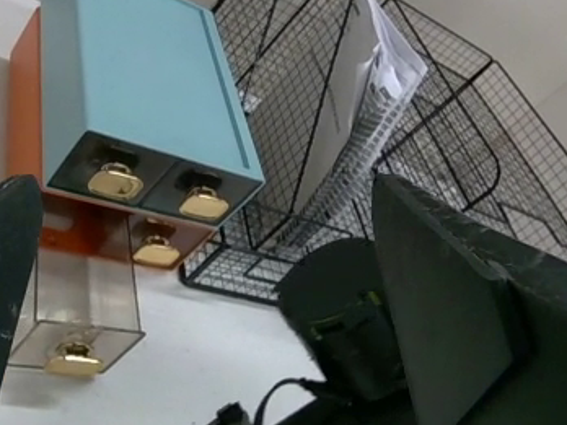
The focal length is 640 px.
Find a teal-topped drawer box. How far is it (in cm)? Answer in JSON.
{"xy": [144, 126], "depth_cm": 47.3}
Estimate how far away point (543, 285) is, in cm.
8.0
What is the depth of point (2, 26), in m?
0.687
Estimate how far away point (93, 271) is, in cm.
54.5
